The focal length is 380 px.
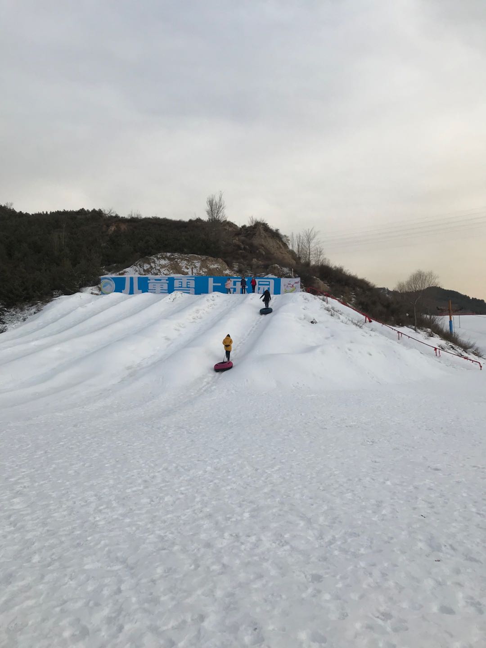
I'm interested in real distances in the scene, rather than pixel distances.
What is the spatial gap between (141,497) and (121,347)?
40.1 ft

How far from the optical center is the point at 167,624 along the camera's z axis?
9.93 feet

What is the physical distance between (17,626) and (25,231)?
1904 inches

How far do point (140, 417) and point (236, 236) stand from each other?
42453 mm

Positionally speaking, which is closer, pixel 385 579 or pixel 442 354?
pixel 385 579

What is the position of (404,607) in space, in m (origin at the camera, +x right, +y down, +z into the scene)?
(1.33, 2.34, 3.16)

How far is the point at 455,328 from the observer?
5431cm

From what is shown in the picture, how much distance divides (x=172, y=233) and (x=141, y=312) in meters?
25.2

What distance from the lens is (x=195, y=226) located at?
53531 mm

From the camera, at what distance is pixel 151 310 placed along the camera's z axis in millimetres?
23828

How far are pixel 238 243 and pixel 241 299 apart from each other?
67.8 ft

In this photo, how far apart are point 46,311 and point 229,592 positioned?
23379mm

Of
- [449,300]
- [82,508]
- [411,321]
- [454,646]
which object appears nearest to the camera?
[454,646]

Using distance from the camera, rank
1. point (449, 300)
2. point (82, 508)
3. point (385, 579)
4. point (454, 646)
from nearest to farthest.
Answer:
point (454, 646), point (385, 579), point (82, 508), point (449, 300)

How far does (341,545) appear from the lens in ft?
13.6

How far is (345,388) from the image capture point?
14.7 metres

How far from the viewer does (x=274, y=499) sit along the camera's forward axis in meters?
5.29

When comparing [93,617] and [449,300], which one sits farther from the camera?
[449,300]

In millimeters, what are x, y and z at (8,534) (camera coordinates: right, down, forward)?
(-2693, 2424, 4406)

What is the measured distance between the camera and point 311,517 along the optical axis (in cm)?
476

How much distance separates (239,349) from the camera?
1862 centimetres

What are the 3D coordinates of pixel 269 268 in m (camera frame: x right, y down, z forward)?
(2.69, -5.58, 38.47)

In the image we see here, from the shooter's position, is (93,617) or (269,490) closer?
(93,617)
